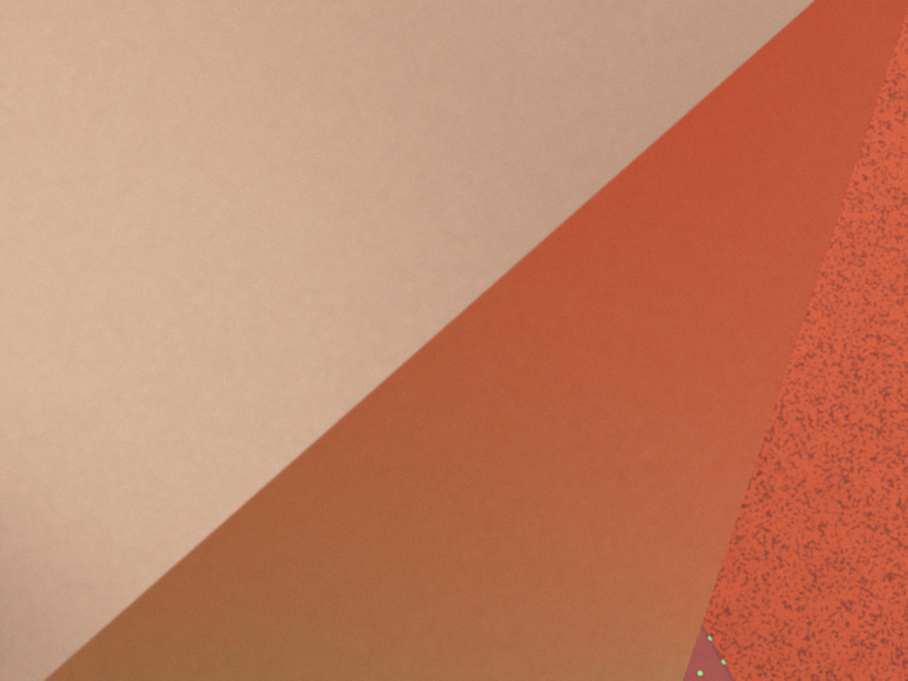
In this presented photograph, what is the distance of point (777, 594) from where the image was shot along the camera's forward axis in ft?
5.60

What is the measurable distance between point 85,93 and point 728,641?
140.3 centimetres

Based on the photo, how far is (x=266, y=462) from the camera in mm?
318

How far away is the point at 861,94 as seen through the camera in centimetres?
41.6

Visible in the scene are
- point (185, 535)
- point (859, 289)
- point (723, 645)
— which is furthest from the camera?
point (859, 289)

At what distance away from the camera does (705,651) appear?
912 mm

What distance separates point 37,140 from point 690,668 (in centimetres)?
61.8

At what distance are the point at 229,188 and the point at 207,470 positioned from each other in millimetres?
49

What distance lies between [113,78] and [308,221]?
0.04m

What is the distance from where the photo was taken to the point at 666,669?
0.79m

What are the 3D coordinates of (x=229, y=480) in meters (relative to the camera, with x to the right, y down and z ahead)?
(-0.034, 0.021, 0.317)

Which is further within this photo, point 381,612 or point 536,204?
point 381,612

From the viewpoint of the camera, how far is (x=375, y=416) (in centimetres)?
33.3

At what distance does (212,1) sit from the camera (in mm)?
353

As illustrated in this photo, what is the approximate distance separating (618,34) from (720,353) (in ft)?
0.49

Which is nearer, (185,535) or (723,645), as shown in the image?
(185,535)

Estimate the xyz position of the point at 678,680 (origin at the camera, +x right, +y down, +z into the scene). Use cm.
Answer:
(9.1, 13.7, 83.9)

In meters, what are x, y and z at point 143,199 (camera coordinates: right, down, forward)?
(-0.050, -0.023, 0.337)

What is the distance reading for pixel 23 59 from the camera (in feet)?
1.14

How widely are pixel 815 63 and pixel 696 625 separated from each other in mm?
421

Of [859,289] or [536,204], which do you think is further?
[859,289]

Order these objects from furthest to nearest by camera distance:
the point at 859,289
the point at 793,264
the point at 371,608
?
the point at 859,289
the point at 793,264
the point at 371,608

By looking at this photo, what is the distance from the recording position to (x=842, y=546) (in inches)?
67.79
